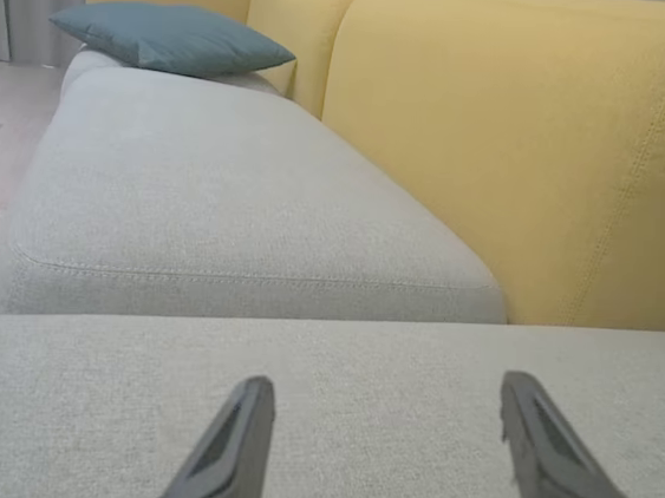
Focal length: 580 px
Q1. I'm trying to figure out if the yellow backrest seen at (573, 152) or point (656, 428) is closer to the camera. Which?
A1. Point (656, 428)

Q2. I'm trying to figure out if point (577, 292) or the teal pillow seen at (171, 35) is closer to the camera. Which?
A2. Point (577, 292)

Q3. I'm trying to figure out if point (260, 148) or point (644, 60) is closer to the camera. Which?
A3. Point (644, 60)

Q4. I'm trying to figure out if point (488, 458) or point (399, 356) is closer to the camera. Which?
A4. Point (488, 458)

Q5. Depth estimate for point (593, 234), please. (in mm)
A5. ~648 mm

